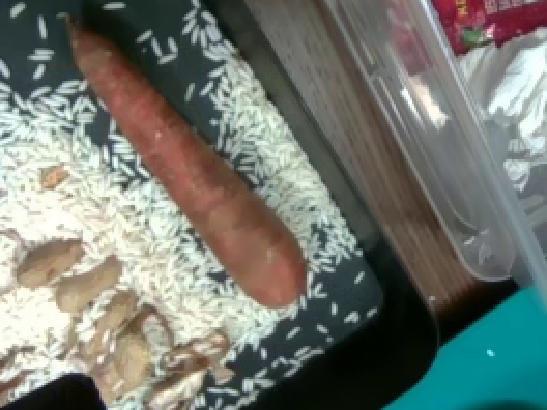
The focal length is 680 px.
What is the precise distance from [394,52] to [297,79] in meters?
0.039

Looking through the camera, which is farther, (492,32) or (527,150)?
(527,150)

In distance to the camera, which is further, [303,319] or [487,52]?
[303,319]

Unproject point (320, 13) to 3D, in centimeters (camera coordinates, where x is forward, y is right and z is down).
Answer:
(25.5, 1.8, -7.3)

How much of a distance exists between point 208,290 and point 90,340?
0.046 m

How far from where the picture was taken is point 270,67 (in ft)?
0.836

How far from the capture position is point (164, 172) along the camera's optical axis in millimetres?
252

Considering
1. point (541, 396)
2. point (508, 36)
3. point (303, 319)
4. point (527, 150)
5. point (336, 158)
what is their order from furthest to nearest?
point (541, 396) > point (303, 319) > point (336, 158) > point (527, 150) > point (508, 36)

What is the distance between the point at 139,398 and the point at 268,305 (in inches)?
2.87

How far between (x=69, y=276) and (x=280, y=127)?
0.308 feet

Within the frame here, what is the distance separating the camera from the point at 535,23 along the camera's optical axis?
0.217 metres

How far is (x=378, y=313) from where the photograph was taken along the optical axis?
310mm

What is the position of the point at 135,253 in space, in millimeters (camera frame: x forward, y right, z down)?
(272, -49, 18)

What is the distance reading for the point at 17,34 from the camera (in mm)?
239

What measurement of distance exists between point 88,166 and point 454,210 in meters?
0.150

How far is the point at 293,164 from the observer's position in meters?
0.273

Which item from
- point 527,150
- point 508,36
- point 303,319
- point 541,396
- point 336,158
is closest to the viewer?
point 508,36

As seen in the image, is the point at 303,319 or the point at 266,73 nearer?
the point at 266,73

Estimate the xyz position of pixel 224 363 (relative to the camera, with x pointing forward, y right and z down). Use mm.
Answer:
(301, -19, 67)

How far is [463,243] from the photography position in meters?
0.305

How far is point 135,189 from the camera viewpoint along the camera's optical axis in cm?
26.4

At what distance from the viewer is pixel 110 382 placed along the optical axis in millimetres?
286

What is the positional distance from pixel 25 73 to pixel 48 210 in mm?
48
